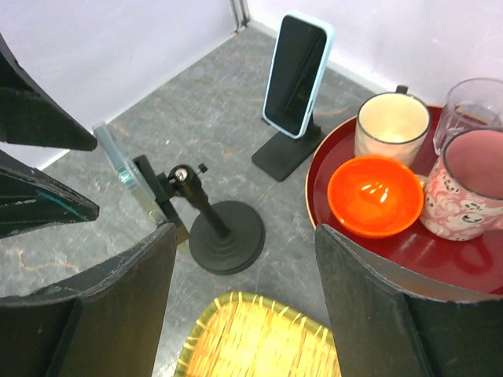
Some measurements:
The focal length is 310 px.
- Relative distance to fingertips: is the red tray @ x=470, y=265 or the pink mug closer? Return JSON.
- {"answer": "pink mug"}
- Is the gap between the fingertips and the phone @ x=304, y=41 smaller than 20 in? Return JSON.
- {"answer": true}
